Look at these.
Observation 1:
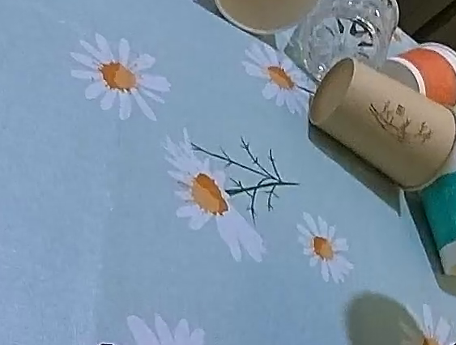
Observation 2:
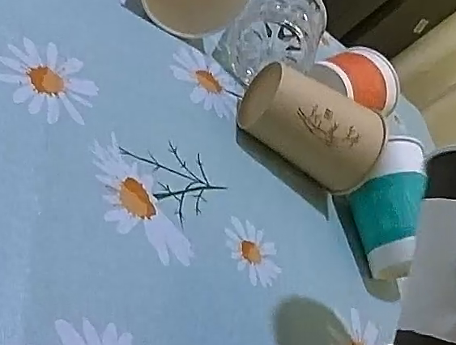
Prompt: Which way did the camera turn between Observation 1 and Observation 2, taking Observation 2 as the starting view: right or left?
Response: left

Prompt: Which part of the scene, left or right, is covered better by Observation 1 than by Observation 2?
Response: left

